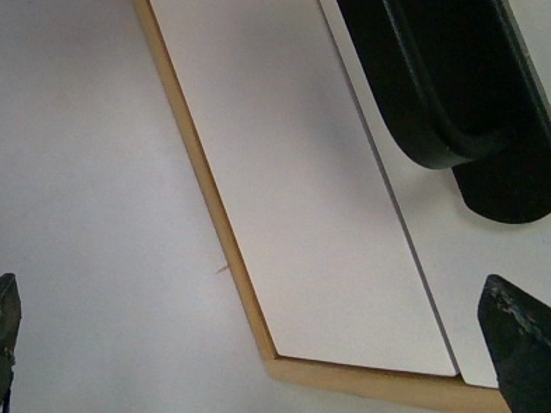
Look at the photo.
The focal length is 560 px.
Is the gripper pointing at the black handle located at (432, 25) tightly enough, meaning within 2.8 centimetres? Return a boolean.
False
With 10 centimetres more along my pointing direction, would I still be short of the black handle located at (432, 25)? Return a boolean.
False
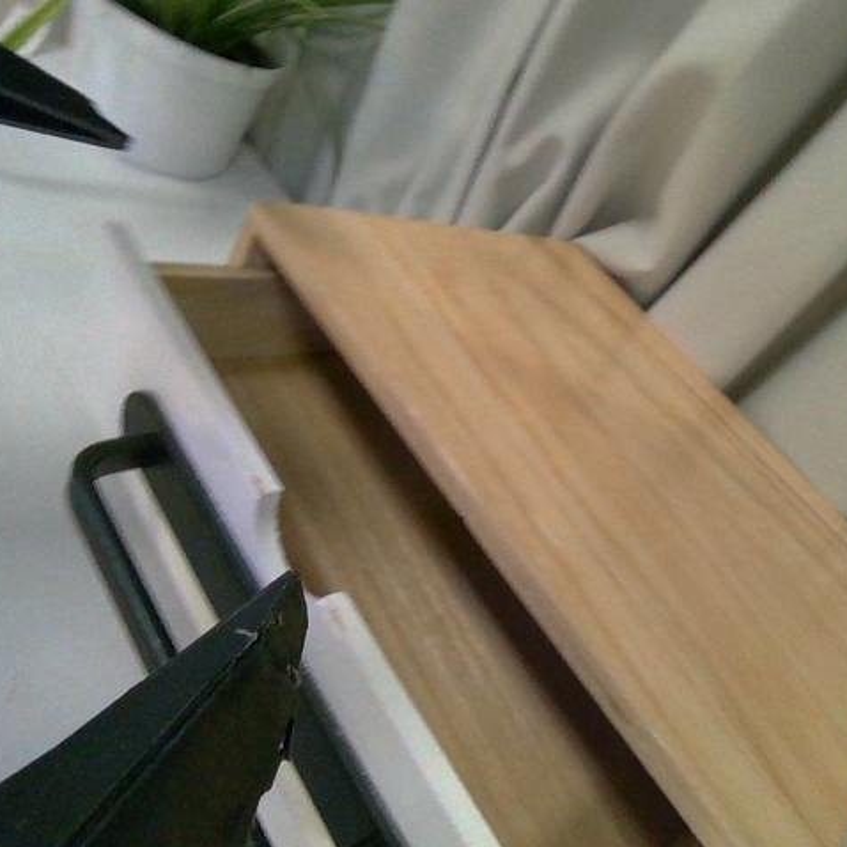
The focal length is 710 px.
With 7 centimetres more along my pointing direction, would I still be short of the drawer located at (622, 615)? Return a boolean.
True
